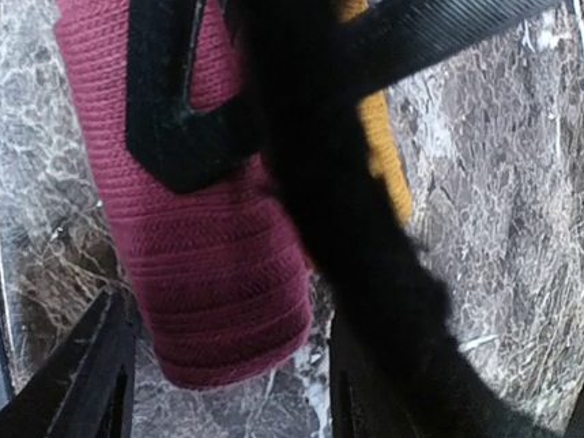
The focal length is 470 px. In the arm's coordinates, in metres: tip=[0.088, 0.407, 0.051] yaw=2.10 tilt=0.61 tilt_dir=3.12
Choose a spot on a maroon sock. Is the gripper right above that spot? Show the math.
Maroon sock: pixel (211, 257)
Spot straight below the gripper: (216, 295)
Offset right in the picture ≈ -0.001 m
Offset up in the picture ≈ 0.009 m
Picture right, in the arm's axes = (cos(yaw), sin(yaw)) = (cos(2.10), sin(2.10)) = (-0.505, 0.863)
Picture up, in the arm's axes = (-sin(yaw), cos(yaw)) = (-0.863, -0.505)
Move = offset right × picture right + offset up × picture up = -0.001 × (-0.505, 0.863) + 0.009 × (-0.863, -0.505) = (-0.007, -0.005) m
Goal = tip + move = (0.088, 0.407) + (-0.007, -0.005) = (0.081, 0.402) m
Length of the move = √((-0.007)² + (-0.005)²) = 0.009 m
Lined up (within 0.02 m)? 0.009 < 0.02, so yes
